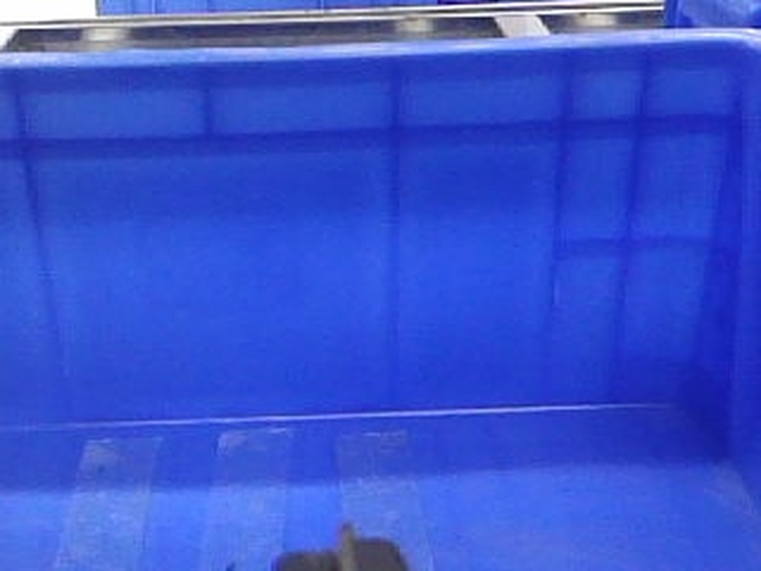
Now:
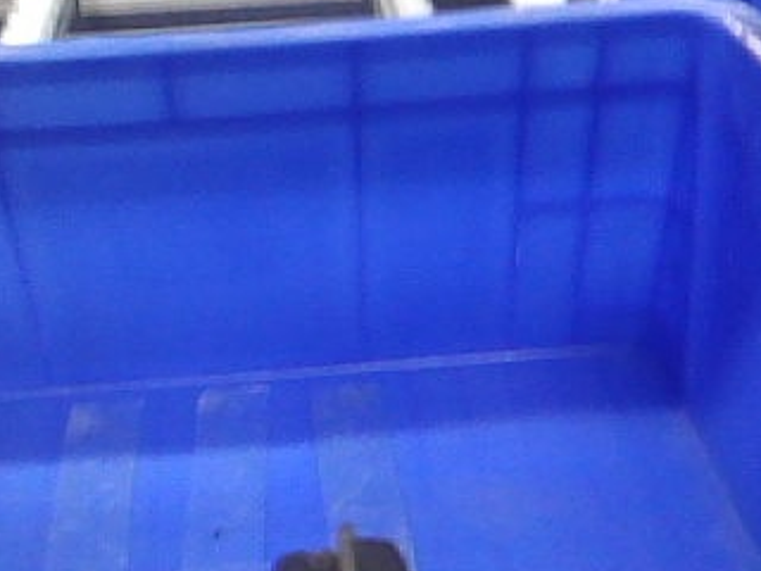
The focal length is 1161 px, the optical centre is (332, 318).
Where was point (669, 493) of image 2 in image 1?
[716, 540]
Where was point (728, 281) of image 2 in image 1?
out of view
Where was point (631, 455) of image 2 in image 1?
[674, 503]
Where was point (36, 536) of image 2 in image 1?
[41, 560]
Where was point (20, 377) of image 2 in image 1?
[36, 406]
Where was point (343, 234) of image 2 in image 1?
[376, 264]
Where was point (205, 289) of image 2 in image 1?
[232, 318]
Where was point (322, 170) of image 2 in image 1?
[357, 194]
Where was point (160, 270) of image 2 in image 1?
[187, 295]
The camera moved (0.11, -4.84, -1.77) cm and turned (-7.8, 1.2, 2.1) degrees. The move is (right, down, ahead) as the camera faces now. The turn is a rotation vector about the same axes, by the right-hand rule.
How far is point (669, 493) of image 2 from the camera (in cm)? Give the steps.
Same point in image 1: (716, 540)
Lens distortion: small
Corrected for the turn = (716, 540) rotated by (7.8, -1.2, -2.1) degrees = (688, 365)
Parallax in y = 365 - 493 = -128 px
Pixels from centre = 365 - 318 = 47 px
Depth = (focal length * move down - pixels from centre * move ahead) / parallax = (1161 * (-4.84) - 47 * (-1.77)) / (-128) = (-5619.24 - (-83.19)) / (-128) = -5536.05 / (-128) = 43.3 cm
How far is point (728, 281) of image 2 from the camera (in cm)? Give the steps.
Same point in image 1: out of view, so can't triangulate
Depth by eye ~ 41.6 cm
